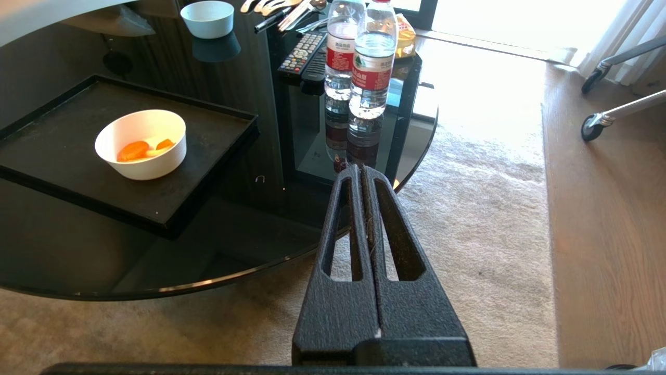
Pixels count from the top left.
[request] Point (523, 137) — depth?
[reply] Depth: 1.25m.
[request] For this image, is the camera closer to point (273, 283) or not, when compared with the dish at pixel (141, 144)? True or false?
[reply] false
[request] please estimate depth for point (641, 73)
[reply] That's 1.46m.
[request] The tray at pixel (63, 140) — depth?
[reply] I'd say 0.53m.
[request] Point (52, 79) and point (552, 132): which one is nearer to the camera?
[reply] Point (52, 79) is in front.
